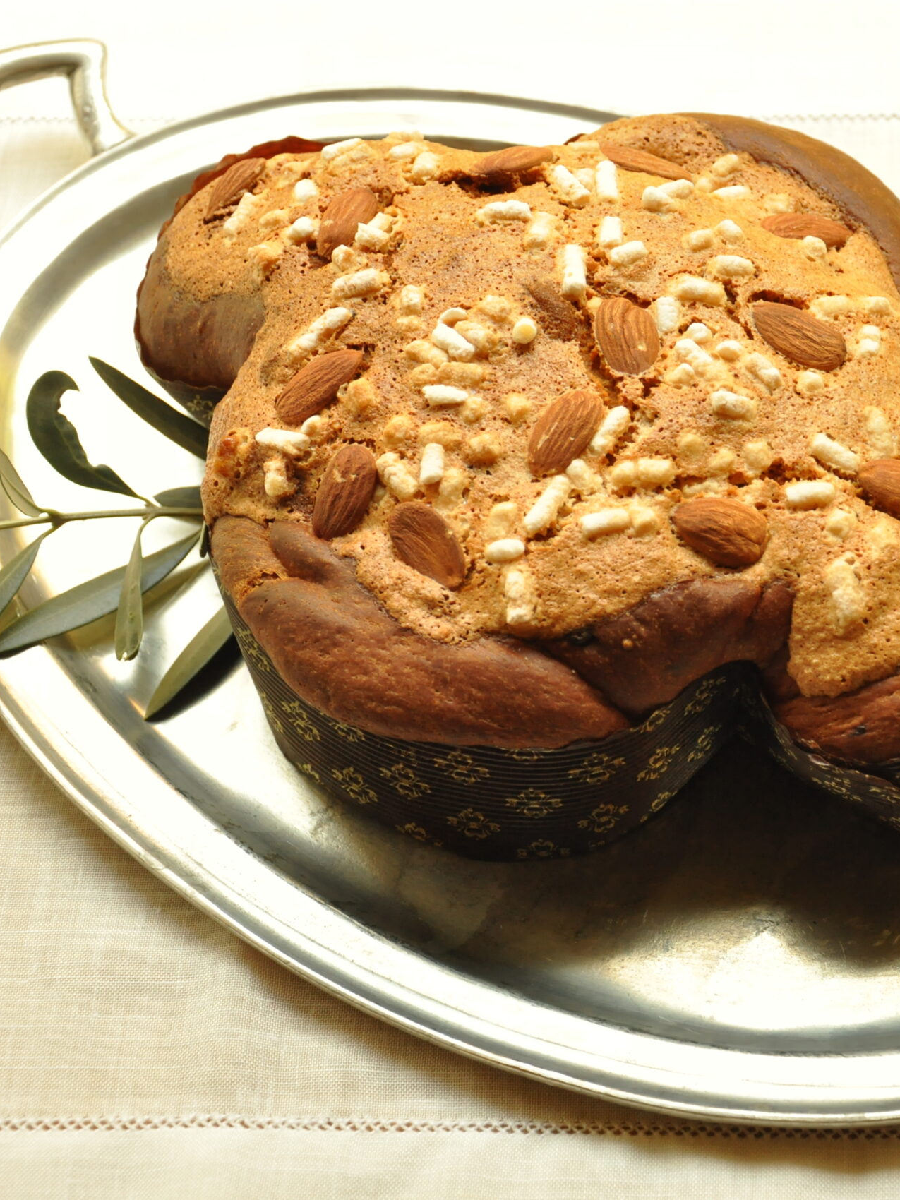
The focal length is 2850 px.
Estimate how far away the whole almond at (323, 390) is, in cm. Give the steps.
Edge pixels: (282, 421), (357, 350)
Actual size ≈ 2.3 cm
Apparent size = √((357 − 282)² + (421 − 350)²) = 103 px
Distance from the camera = focal length × actual size / apparent size = 2850 × 2.3 / 103 = 63.6 cm
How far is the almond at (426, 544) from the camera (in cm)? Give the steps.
Edge pixels: (392, 511), (464, 577)
Actual size ≈ 2.2 cm
Apparent size = √((464 − 392)² + (577 − 511)²) = 98 px
Distance from the camera = focal length × actual size / apparent size = 2850 × 2.2 / 98 = 64.0 cm
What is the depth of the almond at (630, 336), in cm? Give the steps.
Edge pixels: (626, 298), (626, 374)
Actual size ≈ 1.8 cm
Apparent size = 374 − 298 = 76 px
Distance from the camera = focal length × actual size / apparent size = 2850 × 1.8 / 76 = 67.5 cm
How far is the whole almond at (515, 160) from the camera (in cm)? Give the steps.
Edge pixels: (467, 171), (553, 154)
Actual size ≈ 2.1 cm
Apparent size = √((553 − 467)² + (171 − 154)²) = 88 px
Distance from the camera = focal length × actual size / apparent size = 2850 × 2.1 / 88 = 68.0 cm
